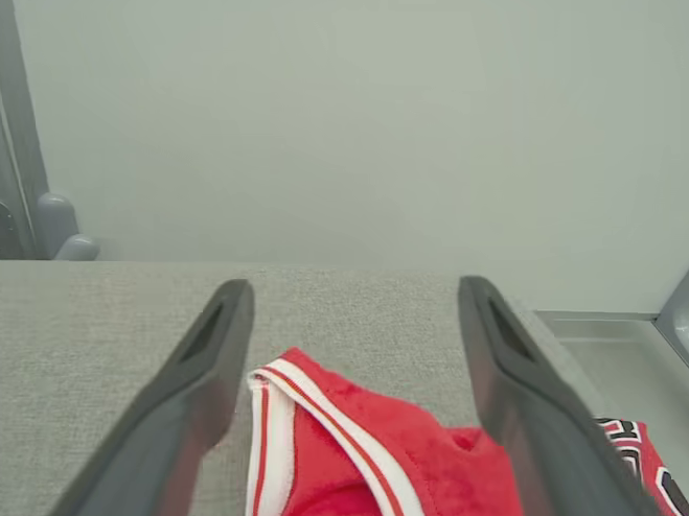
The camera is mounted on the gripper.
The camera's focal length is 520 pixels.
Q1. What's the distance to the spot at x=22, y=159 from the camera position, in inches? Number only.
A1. 21.3

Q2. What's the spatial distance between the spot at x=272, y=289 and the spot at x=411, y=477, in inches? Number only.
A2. 6.4

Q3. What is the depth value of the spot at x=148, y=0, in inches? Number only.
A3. 18.8

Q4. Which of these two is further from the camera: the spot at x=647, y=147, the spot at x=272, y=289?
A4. spot at x=647, y=147

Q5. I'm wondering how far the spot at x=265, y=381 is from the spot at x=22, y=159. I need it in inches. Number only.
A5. 18.1

